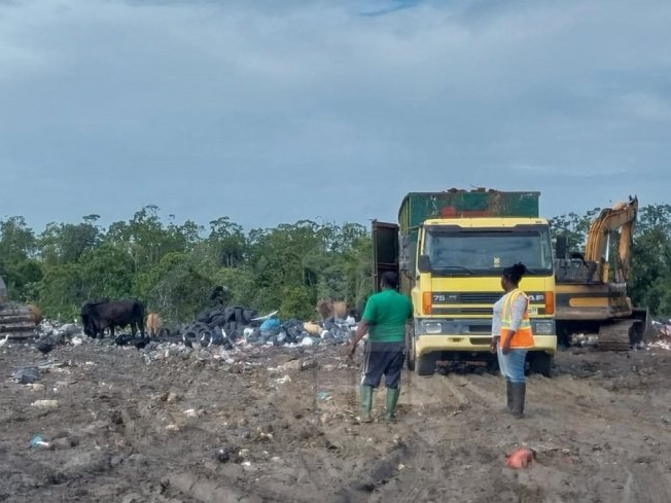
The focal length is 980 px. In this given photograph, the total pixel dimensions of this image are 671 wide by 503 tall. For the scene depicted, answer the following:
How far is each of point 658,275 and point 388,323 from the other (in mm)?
22521

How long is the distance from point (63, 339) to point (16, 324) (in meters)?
2.31

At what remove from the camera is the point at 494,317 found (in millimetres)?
11116

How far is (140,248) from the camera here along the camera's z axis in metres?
45.6

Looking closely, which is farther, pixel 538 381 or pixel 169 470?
pixel 538 381

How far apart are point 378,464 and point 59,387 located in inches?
312

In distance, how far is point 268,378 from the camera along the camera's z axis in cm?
1639

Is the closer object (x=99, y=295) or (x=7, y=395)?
(x=7, y=395)

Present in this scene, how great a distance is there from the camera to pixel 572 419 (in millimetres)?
11217

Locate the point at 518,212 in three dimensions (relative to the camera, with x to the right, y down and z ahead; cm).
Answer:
(328, -70, 1772)

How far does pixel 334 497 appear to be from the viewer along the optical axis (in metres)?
7.53

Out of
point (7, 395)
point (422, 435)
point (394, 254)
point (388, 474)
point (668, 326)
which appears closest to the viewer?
point (388, 474)

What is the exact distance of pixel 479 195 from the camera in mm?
17741

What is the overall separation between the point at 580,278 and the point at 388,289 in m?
11.3

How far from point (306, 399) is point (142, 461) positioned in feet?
14.4

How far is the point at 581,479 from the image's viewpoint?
26.3 feet

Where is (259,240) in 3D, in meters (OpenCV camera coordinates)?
(-3.91, -0.58, 50.43)

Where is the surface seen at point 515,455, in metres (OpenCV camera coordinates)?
(1.58, 1.79, 8.65)

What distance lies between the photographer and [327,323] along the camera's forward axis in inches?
999

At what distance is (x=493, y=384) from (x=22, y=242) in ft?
173

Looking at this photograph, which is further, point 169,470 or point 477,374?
point 477,374

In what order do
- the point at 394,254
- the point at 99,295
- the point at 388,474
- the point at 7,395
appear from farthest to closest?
1. the point at 99,295
2. the point at 394,254
3. the point at 7,395
4. the point at 388,474

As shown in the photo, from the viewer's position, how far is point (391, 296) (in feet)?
36.0
